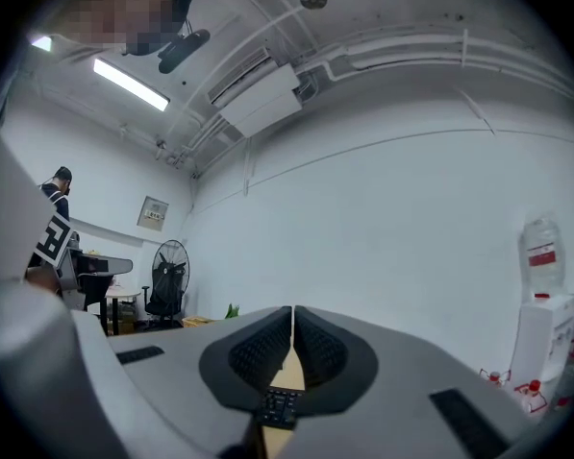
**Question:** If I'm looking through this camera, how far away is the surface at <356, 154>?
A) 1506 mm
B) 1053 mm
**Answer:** B

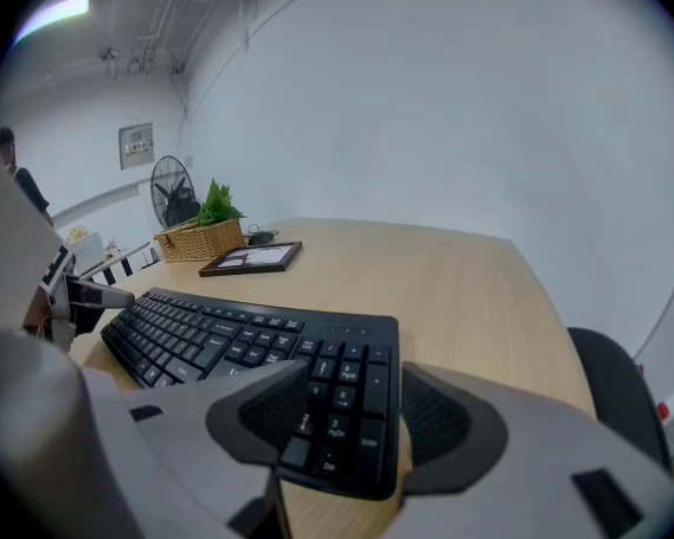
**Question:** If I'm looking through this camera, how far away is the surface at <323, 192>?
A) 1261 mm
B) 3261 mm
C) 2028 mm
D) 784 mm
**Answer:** D

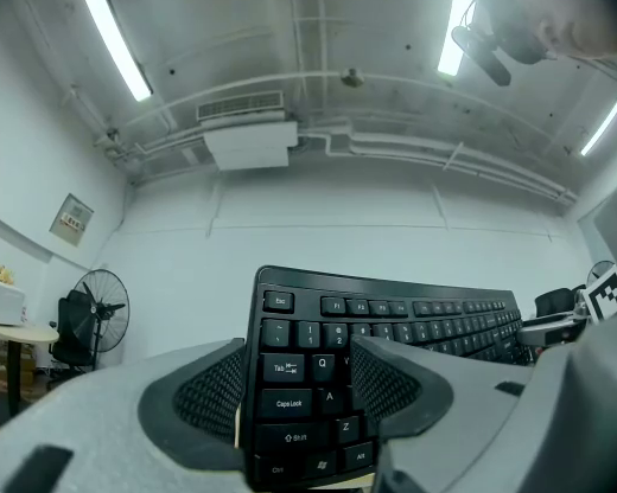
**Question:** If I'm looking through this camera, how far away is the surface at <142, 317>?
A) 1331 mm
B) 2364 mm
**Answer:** A

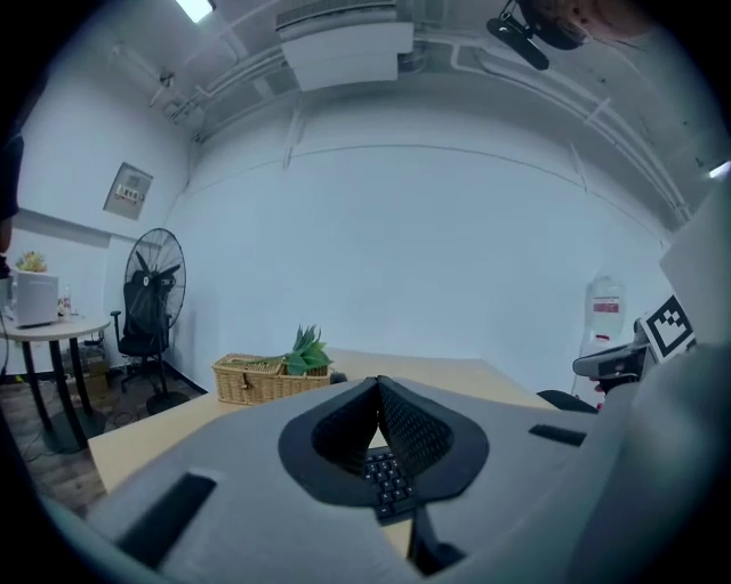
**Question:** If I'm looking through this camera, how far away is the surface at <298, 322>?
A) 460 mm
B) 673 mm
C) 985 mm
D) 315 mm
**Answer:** C

